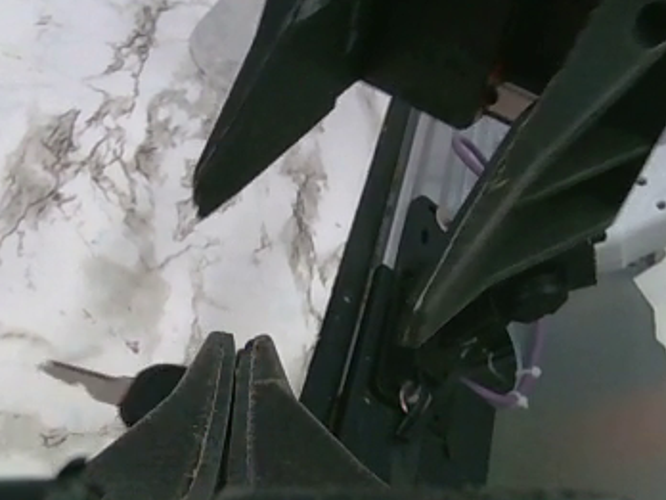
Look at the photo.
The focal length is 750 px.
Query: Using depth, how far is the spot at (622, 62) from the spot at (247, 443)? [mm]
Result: 108
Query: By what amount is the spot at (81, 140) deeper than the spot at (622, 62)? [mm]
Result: 291
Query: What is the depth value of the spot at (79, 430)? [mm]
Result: 363
